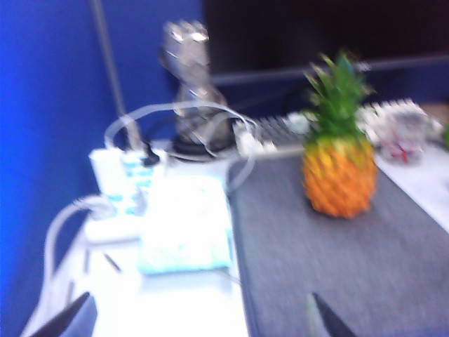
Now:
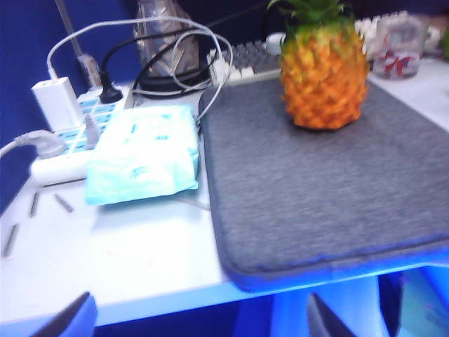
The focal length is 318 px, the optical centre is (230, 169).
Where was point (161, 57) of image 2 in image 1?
[195, 129]
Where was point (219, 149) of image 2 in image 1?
[248, 226]
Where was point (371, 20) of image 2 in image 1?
[379, 106]
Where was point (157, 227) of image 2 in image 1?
[195, 296]
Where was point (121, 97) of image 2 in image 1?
[159, 162]
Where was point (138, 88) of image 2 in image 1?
[173, 151]
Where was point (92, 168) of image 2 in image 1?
[143, 239]
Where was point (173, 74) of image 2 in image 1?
[205, 143]
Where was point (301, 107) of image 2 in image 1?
[320, 198]
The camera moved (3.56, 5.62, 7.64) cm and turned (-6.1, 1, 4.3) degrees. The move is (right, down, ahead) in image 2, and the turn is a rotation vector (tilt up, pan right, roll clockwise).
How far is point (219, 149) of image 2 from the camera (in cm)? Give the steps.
Same point in image 1: (248, 226)
Lens distortion: small
With the camera's turn undone = (248, 226) rotated by (6.1, -1, -4.3) degrees = (245, 190)
Disparity in y = 190 - 149 = 41 px
Pixels from centre = 190 - 169 = 21 px
Depth = (focal length × move down - pixels from centre × move ahead) / disparity = (318 × 5.62 - 21 × 7.64) / 41 = (1787.16 - 160.44) / 41 = 1626.72 / 41 = 39.7 cm
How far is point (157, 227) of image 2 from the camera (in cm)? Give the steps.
Same point in image 1: (195, 296)
Lens distortion: small
With the camera's turn undone = (195, 296) rotated by (6.1, -1, -4.3) degrees = (199, 261)
Disparity in x = 199 - 157 = 42 px
Pixels from centre = 199 - 230 = -31 px
Depth = (focal length × move right - pixels from centre × move ahead) / disparity = (318 × 3.56 - (-31) × 7.64) / 42 = (1132.08 - (-236.84)) / 42 = 1368.92 / 42 = 32.6 cm
